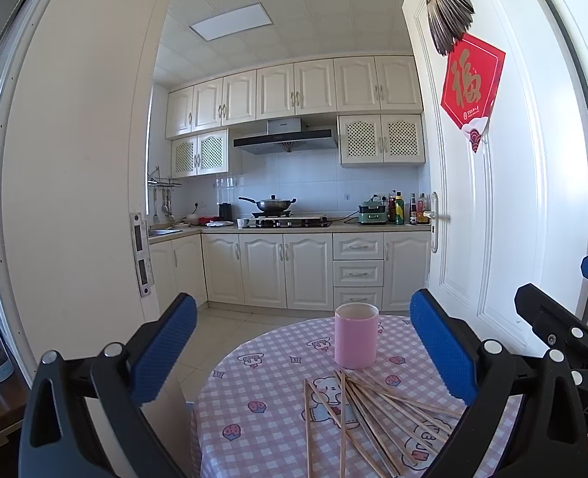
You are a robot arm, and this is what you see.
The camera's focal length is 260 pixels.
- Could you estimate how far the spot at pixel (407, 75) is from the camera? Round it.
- 183 centimeters
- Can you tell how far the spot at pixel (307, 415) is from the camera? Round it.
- 33 centimeters
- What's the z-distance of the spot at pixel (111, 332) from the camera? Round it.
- 30 centimeters
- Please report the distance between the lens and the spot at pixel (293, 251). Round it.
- 217 centimeters
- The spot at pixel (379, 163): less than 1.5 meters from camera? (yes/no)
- No
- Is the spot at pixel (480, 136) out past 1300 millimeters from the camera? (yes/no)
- No
